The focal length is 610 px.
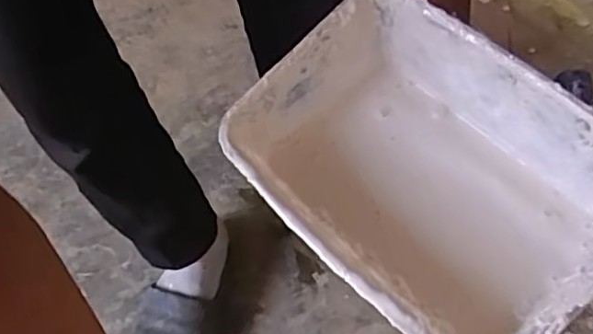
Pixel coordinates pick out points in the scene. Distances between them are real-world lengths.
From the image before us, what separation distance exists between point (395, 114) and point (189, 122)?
2.536 feet

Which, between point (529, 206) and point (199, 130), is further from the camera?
point (199, 130)

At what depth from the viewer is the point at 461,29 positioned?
288 mm

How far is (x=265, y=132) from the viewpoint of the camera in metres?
0.314

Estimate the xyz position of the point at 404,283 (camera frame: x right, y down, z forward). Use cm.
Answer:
(4.9, 5.4, 28.3)

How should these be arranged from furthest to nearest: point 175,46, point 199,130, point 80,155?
point 175,46, point 199,130, point 80,155

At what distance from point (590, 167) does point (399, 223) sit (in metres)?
0.089

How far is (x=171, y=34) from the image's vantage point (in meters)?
1.215

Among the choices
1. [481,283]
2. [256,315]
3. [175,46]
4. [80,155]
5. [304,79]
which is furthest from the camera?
[175,46]

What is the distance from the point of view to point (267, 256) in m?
0.915

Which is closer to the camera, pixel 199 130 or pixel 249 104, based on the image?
pixel 249 104

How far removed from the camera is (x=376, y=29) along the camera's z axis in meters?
0.323

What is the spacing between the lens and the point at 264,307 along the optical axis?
85.7 cm

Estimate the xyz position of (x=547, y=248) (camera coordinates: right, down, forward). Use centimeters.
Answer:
(11.7, 3.8, 28.9)

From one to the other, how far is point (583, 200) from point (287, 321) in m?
0.605

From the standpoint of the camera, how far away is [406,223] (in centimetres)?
30.6

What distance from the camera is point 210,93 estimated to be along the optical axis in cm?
111.8

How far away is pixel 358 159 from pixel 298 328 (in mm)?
555

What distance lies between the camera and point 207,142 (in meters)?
1.038

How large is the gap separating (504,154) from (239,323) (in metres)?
0.604

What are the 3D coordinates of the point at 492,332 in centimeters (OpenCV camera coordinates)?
(8.6, 7.3, 27.1)

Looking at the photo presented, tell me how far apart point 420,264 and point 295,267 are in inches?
24.08

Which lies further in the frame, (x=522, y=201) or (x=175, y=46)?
(x=175, y=46)
